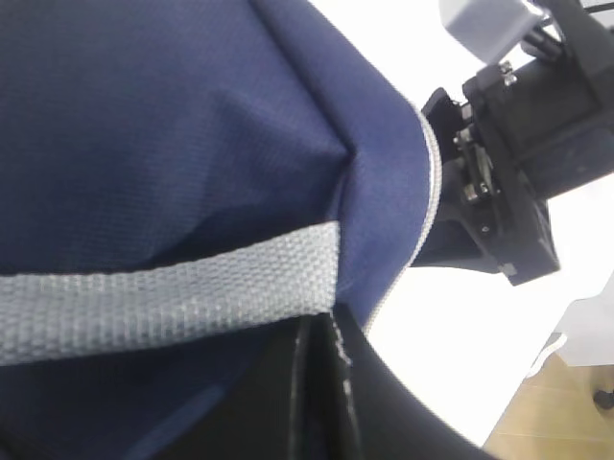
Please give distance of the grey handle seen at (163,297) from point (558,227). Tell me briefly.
Straight line: 0.524 m.
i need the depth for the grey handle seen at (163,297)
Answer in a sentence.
I'd say 0.098 m.
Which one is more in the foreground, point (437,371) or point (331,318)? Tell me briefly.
Going with point (331,318).
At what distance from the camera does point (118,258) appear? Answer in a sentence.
It's 0.105 m away.
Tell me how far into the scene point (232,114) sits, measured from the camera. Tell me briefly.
About 0.110 m.
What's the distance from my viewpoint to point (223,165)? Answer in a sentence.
Point (223,165) sits about 0.110 m away.
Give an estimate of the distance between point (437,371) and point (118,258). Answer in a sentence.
It comes to 0.332 m.
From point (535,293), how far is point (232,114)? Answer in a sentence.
It comes to 0.444 m.
